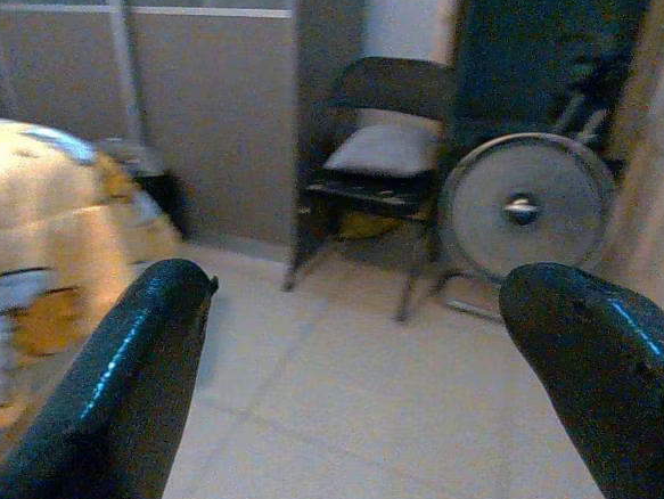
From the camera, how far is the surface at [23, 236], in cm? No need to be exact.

Roughly 68 cm from the viewpoint.

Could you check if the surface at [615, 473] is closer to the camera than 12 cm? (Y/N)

Y

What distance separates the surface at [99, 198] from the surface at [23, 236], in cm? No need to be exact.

I get 15 cm.

